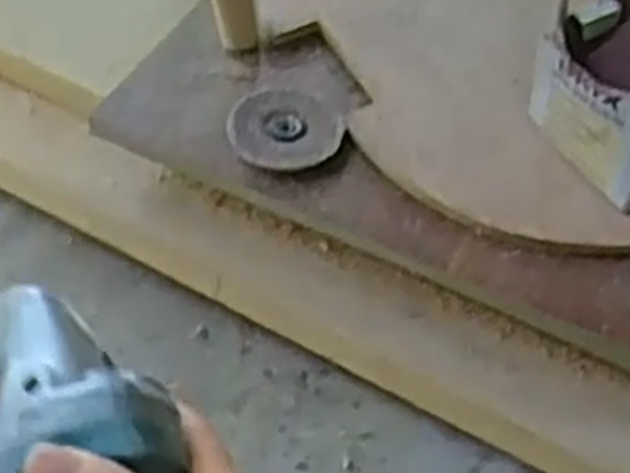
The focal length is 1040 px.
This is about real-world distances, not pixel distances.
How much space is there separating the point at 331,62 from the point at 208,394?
1.032 feet

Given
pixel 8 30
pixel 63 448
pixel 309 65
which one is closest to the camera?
pixel 63 448

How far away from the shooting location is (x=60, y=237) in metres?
0.98

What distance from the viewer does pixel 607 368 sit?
80.2 cm

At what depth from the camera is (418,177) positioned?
84.8 cm

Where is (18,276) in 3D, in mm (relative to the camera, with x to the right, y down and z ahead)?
(-283, 38, 970)

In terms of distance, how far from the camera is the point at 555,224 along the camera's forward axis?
81.2 cm

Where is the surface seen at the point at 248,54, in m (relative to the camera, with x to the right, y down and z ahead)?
(-0.061, -0.167, 0.950)

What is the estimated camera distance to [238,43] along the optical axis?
94.2 cm

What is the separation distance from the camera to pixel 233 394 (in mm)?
874

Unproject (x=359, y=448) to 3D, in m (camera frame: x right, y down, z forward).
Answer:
(0.036, 0.172, 0.845)

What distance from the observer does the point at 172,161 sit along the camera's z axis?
86.8cm

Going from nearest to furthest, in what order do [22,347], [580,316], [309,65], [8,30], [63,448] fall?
[63,448] → [22,347] → [580,316] → [309,65] → [8,30]

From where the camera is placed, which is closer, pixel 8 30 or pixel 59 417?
pixel 59 417

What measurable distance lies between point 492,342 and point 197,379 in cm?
24.6

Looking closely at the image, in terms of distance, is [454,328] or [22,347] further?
[454,328]

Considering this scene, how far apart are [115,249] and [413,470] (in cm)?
34.0

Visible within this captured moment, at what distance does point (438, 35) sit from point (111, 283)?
37.3 centimetres

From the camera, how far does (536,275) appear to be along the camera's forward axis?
802 millimetres

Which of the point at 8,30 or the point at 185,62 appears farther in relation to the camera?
the point at 8,30

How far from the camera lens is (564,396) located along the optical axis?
0.82 meters

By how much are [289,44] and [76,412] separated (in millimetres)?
645

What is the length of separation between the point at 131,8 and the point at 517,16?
50.0 cm
